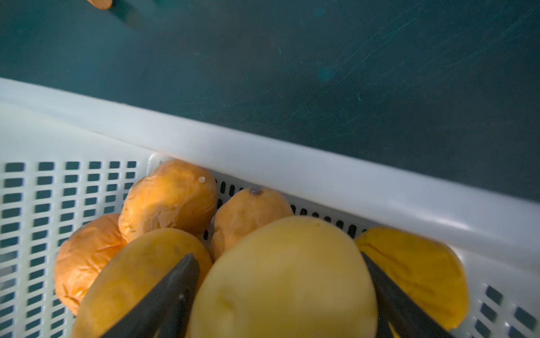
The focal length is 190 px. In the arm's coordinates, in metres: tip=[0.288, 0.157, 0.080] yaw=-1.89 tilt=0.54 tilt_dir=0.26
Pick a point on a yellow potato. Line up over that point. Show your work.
Yellow potato: at (286, 277)
Where the gripper would land: (271, 268)
Gap right in the picture ≈ 0.015 m
Gap up in the picture ≈ 0.015 m (measured parallel to the ground, though from here the point appears below the landing spot)
Picture right, in the arm's axes = (cos(yaw), sin(yaw)) = (cos(-1.89), sin(-1.89)) = (-0.314, -0.949)
Picture up, in the arm's axes = (-sin(yaw), cos(yaw)) = (0.949, -0.314)
Move = gap right × picture right + gap up × picture up = 0.015 × (-0.314, -0.949) + 0.015 × (0.949, -0.314) = (0.010, -0.019) m
Goal = tip + move = (0.288, 0.157) + (0.010, -0.019) = (0.298, 0.138) m
Distance to move = √(0.010² + (-0.019)²) = 0.021 m
Lined up before the move (within 0.02 m)? 0.021 ≥ 0.02, so no
